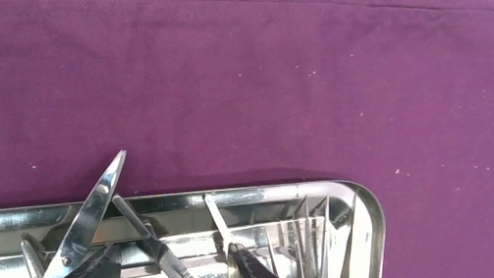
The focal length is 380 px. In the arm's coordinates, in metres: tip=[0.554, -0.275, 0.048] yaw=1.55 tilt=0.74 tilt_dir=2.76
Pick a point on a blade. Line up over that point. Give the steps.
Blade: at (70, 254)
Going straight down, the gripper lands at: (159, 230)
Offset right in the image ≈ -0.038 m
Offset up in the image ≈ -0.002 m
Image right, in the arm's axes = (cos(yaw), sin(yaw)) = (cos(1.55), sin(1.55)) = (0.021, 1.000)
Image up, in the arm's axes = (-sin(yaw), cos(yaw)) = (-1.000, 0.021)
Move = offset right × image right + offset up × image up = -0.038 × (0.021, 1.000) + (-0.002) × (-1.000, 0.021) = (0.001, -0.038) m
New position = tip + move = (0.554, -0.275) + (0.001, -0.038) = (0.555, -0.313) m
Distance to move = √(0.001² + (-0.038)²) = 0.038 m
Lined up before moving (within 0.02 m)? 0.038 ≥ 0.02, so no
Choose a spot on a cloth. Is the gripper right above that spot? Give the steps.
Cloth: at (16, 79)
Going straight down, the gripper lands at: (159, 230)
Offset right in the image ≈ -0.055 m
Offset up in the image ≈ 0.064 m
Image right, in the arm's axes = (cos(yaw), sin(yaw)) = (cos(1.55), sin(1.55)) = (0.021, 1.000)
Image up, in the arm's axes = (-sin(yaw), cos(yaw)) = (-1.000, 0.021)
Move = offset right × image right + offset up × image up = -0.055 × (0.021, 1.000) + 0.064 × (-1.000, 0.021) = (-0.065, -0.054) m
New position = tip + move = (0.554, -0.275) + (-0.065, -0.054) = (0.489, -0.329) m
Distance to move = √((-0.065)² + (-0.054)²) = 0.085 m
Lined up (within 0.02 m)? 0.085 ≥ 0.02, so no
